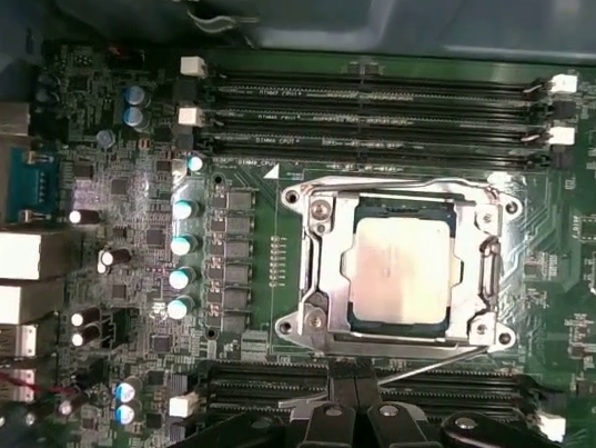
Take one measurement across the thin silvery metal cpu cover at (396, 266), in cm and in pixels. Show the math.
Physical span ≈ 8.4 cm
Opposite edges: (301, 263), (501, 271)
Apparent span = sqrt((501 - 301)^2 + (271 - 263)^2) = 200 px
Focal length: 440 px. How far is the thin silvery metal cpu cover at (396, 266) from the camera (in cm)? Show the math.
Depth = focal length * physical span / apparent span = 440 * 8.4 / 200 = 18.5 cm
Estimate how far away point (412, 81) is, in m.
0.19
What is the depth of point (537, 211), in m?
0.19
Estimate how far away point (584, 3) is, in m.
0.14
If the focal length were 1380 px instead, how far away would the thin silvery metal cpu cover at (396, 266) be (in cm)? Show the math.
Depth = focal length * physical span / apparent span = 1380 * 8.4 / 200 = 58.0 cm
